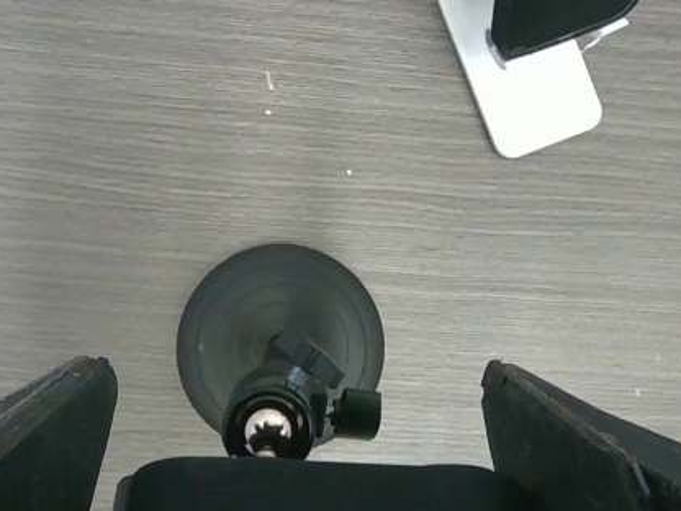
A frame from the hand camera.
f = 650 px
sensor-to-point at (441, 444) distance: 35.8 cm
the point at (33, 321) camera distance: 33.7 cm
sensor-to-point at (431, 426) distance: 35.8 cm
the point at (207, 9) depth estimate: 35.8 cm
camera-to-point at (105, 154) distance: 34.7 cm
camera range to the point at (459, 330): 36.4 cm
